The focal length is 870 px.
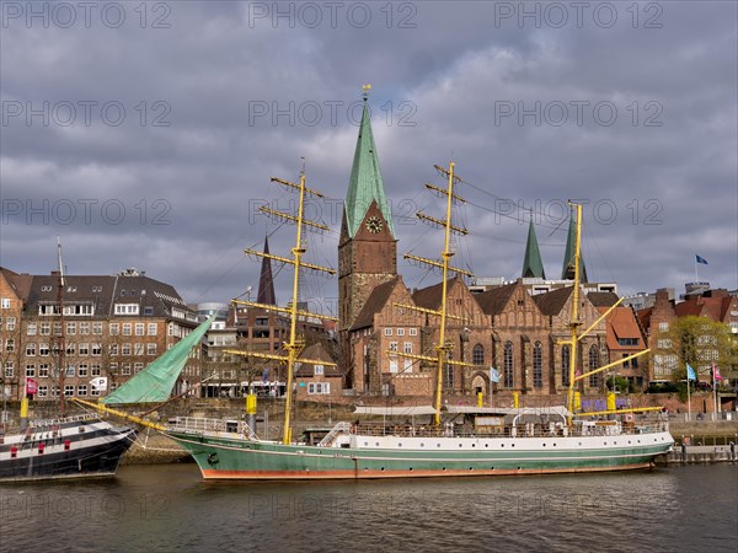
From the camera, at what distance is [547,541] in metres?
36.9

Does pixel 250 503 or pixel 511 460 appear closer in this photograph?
pixel 250 503

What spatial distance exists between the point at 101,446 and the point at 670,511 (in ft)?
113

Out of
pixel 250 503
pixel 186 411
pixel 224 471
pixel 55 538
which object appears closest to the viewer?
pixel 55 538

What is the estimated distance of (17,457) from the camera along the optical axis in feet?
178

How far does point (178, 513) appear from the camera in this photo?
141 ft

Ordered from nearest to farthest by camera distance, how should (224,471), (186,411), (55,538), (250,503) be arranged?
1. (55,538)
2. (250,503)
3. (224,471)
4. (186,411)

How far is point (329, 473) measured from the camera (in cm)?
5519

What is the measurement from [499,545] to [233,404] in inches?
1838

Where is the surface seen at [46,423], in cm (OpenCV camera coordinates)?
(-2072, 943, 5612)

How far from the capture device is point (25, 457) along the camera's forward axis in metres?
54.2

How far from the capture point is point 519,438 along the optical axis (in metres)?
59.3

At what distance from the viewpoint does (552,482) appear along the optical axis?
55.7 m

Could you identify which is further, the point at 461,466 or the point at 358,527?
the point at 461,466

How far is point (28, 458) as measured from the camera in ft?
178

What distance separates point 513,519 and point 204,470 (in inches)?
842

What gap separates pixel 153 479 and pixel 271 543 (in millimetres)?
22433

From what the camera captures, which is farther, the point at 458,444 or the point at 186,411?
the point at 186,411

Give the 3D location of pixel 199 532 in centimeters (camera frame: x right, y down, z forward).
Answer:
(-739, 1120, 3822)

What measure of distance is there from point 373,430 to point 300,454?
10186 mm

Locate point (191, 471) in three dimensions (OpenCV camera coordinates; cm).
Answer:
(-1257, 1379, 6188)

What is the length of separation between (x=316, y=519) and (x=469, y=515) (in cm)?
748

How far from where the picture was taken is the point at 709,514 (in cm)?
4328
